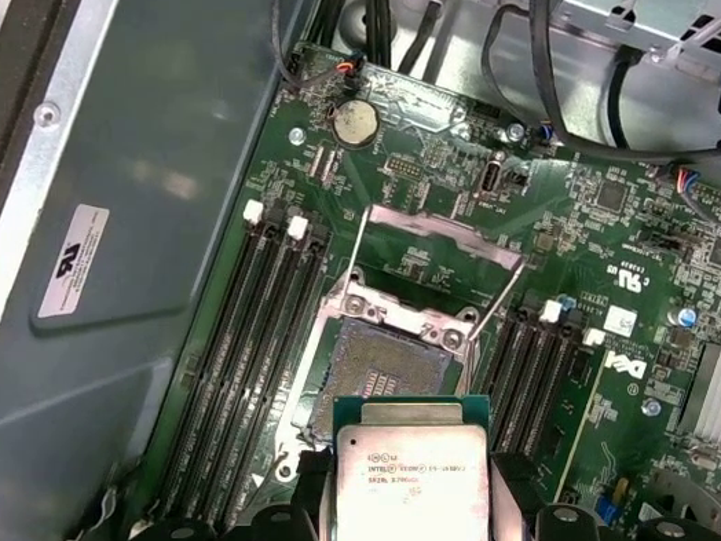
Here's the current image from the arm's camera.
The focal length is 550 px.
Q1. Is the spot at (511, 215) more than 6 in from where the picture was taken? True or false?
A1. True

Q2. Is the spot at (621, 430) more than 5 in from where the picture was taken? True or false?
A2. True

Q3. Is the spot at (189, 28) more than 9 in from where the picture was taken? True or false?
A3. False

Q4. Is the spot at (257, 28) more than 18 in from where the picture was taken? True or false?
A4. False

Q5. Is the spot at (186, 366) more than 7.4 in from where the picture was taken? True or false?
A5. True

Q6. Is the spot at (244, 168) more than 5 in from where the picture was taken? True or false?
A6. True

